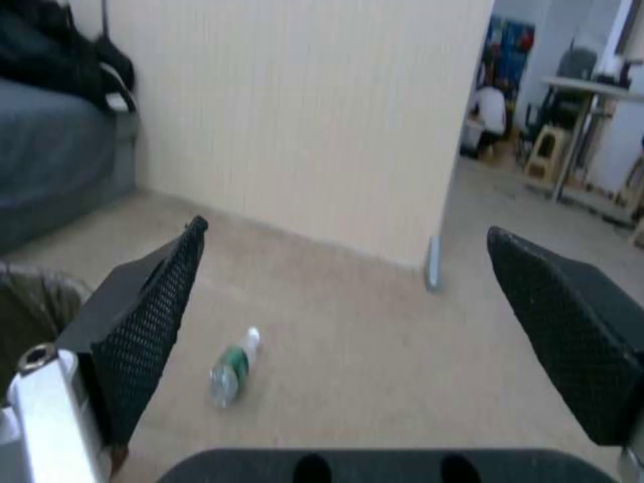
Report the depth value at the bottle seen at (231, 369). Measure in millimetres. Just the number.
610

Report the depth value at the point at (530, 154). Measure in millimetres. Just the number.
3916

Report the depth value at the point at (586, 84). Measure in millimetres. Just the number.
2391

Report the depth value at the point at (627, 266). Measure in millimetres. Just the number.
1784

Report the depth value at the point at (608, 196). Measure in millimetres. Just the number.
3532

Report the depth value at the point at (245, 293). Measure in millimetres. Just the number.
915

